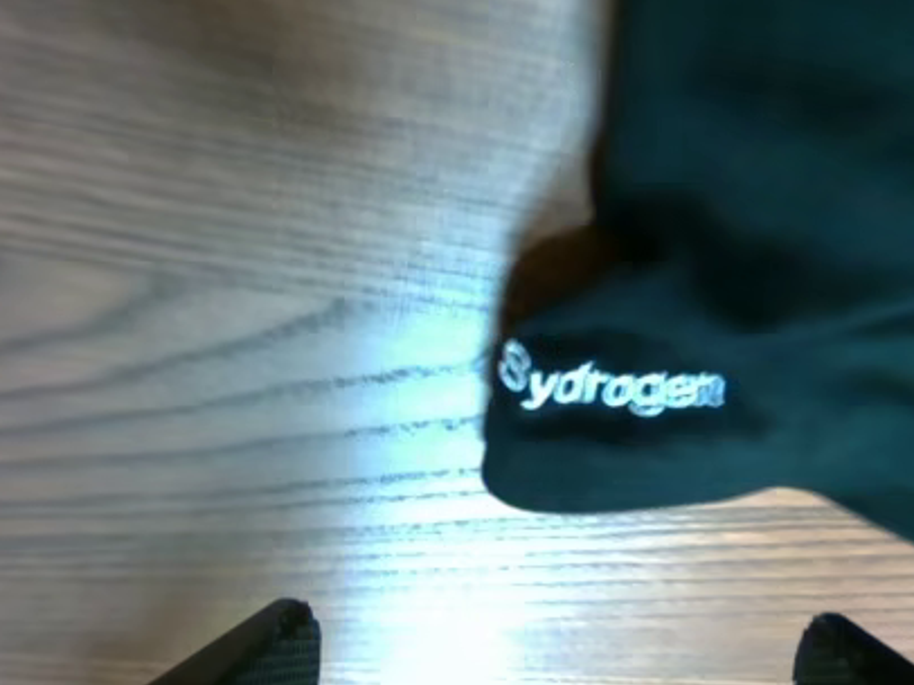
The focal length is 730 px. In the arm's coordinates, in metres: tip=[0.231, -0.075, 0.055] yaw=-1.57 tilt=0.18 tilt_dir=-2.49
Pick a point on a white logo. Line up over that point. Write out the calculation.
White logo: at (653, 393)
Spot straight below the gripper: (529, 393)
Gap right in the image ≈ 0.026 m
Gap up in the image ≈ -0.004 m
Image right, in the arm's axes = (cos(yaw), sin(yaw)) = (cos(-1.57), sin(-1.57)) = (0.001, -1.000)
Image up, in the arm's axes = (-sin(yaw), cos(yaw)) = (1.000, 0.001)
Move = gap right × image right + gap up × image up = 0.026 × (0.001, -1.000) + (-0.004) × (1.000, 0.001) = (-0.004, -0.026) m
Goal = tip + move = (0.231, -0.075) + (-0.004, -0.026) = (0.227, -0.101) m
Length of the move = √((-0.004)² + (-0.026)²) = 0.026 m
Lined up before the move (within 0.02 m)? 0.026 ≥ 0.02, so no
